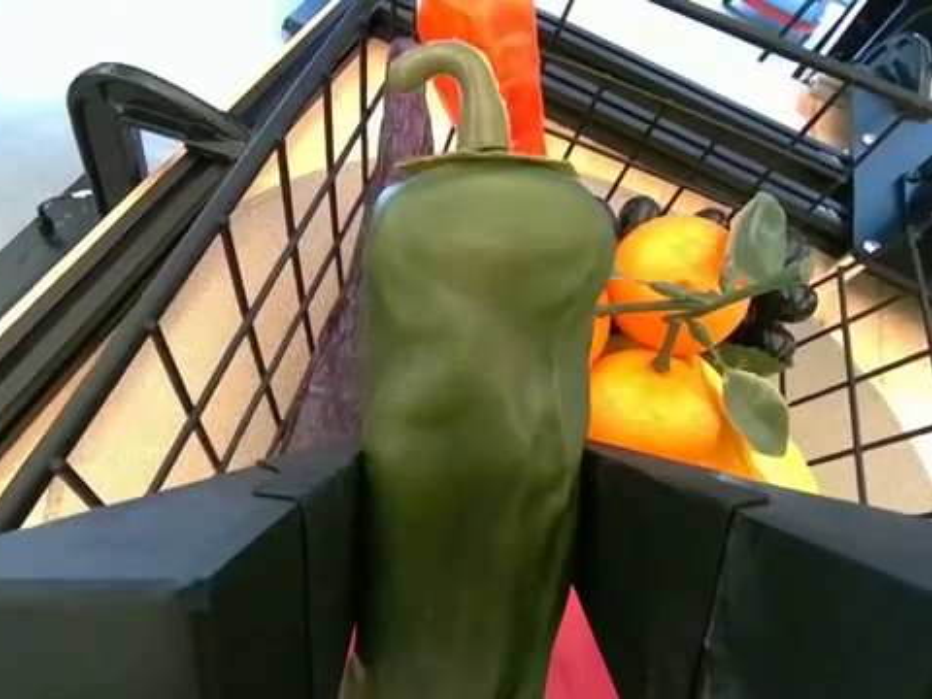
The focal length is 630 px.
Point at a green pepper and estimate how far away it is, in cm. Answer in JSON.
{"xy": [486, 292], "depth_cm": 8.8}
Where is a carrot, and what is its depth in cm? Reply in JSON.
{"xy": [507, 47], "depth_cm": 21.8}
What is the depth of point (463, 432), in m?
0.09
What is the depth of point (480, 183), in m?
0.09
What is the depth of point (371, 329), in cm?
9.7
